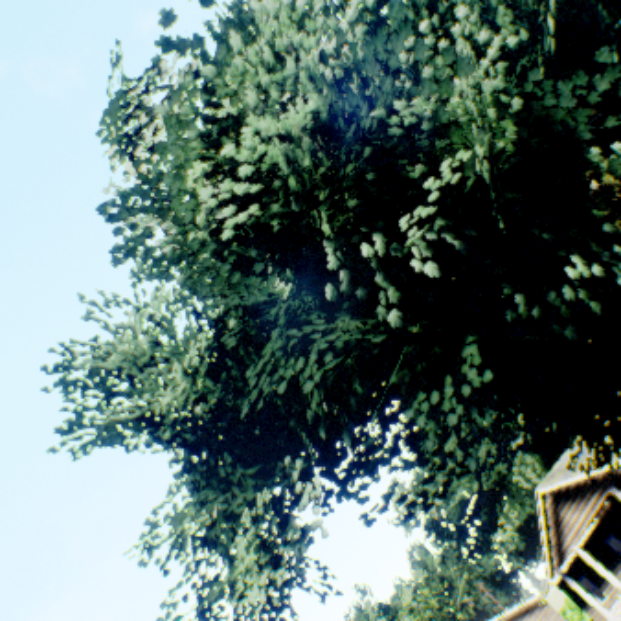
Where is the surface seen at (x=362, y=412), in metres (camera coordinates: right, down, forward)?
(0.77, 1.41, 9.02)

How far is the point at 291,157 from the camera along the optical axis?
5.17 m

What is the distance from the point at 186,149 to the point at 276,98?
1366 mm

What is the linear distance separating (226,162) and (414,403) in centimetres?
308

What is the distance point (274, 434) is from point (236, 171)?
4234 millimetres

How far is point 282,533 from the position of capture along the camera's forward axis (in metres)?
8.18

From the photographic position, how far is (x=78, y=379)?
1045cm

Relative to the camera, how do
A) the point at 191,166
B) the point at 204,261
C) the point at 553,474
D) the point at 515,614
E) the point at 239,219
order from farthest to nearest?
the point at 515,614, the point at 553,474, the point at 204,261, the point at 191,166, the point at 239,219

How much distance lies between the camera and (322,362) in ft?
25.7

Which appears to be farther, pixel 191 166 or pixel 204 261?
pixel 204 261

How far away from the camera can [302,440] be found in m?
9.05

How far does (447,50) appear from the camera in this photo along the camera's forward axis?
4.20 m

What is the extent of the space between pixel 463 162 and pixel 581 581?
39.6 meters

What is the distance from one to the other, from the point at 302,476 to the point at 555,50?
7.08m

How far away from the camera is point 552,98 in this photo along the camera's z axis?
4.64 metres

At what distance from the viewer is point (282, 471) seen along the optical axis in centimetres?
837

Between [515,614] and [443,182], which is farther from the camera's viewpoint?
[515,614]

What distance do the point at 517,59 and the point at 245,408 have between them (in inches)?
229

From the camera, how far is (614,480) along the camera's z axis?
78.2ft

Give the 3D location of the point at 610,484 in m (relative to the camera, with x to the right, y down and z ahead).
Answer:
(11.68, 6.49, 24.09)

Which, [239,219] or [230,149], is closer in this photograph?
[230,149]

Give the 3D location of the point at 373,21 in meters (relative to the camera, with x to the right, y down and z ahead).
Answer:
(0.87, -4.04, 7.60)

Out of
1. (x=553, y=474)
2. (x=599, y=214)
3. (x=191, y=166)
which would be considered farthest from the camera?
(x=553, y=474)
